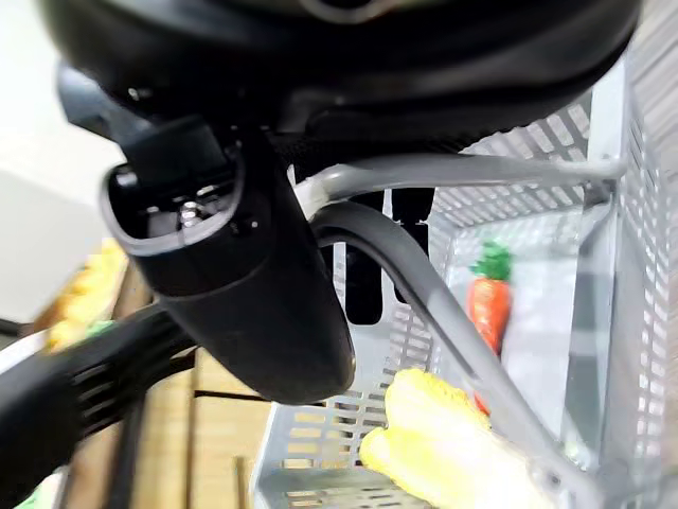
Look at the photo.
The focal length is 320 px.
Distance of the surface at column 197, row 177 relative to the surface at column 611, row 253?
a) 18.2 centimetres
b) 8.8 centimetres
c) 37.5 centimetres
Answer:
a)
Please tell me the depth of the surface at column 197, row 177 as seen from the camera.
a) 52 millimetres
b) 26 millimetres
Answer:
a)
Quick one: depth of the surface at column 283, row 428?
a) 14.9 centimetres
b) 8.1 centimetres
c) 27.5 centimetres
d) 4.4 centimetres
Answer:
c)
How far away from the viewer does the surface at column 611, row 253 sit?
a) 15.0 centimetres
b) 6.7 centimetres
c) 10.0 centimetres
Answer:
a)
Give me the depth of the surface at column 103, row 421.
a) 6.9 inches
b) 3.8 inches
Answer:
a)
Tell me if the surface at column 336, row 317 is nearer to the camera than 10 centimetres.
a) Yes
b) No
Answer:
a)
